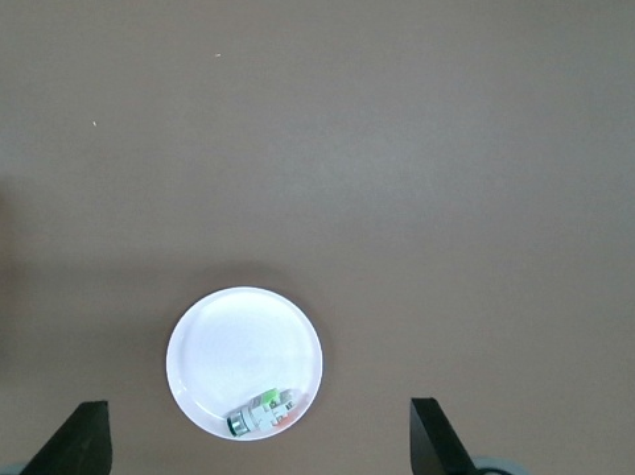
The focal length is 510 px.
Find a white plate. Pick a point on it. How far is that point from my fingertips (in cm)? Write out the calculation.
Where the fingertips would meet: at (259, 409), depth: about 16.4 cm
White plate: at (244, 348), depth: about 61.7 cm
Ahead = object depth - fingertip depth = 61.7 - 16.4 = 45.3 cm
Right of the fingertips: about -4.8 cm
Down from the fingertips: about 9.1 cm
Total distance = sqrt(ahead^2 + right^2 + down^2) = sqrt(45.3^2 + (-4.8)^2 + 9.1^2) = 46.5 cm
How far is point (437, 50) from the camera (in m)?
0.611
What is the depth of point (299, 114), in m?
0.610
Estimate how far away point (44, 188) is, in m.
0.606
